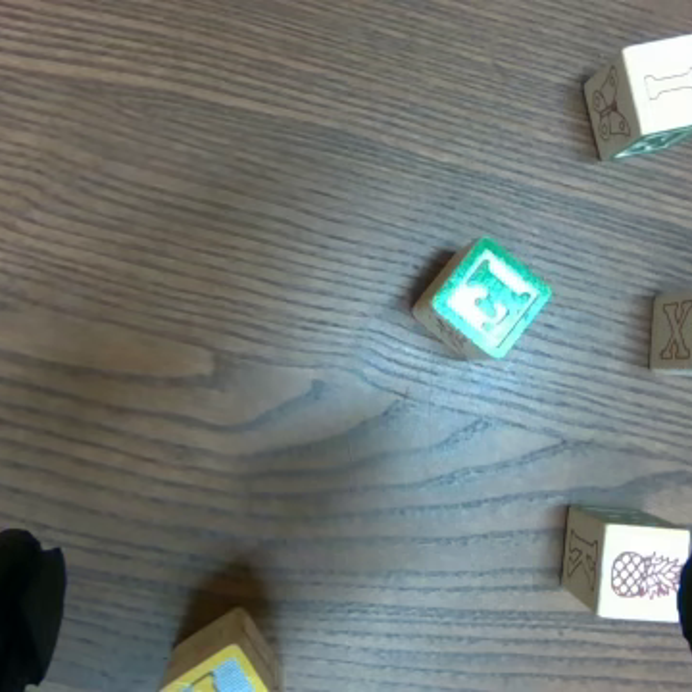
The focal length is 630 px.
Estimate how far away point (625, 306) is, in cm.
23.9
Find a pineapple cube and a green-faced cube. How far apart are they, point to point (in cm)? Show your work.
Pineapple cube: pixel (627, 548), depth ~ 20.3 cm
Green-faced cube: pixel (483, 300), depth ~ 20.1 cm
Difference across the image ~ 9.4 cm
Depth difference = 20.3 - 20.1 = 0.2 cm
Distance = sqrt(difference across the image**2 + depth difference**2) = sqrt(9.4**2 + 0.2**2) = 9.4 cm
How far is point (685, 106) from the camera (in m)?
0.212
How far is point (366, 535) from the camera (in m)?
0.225
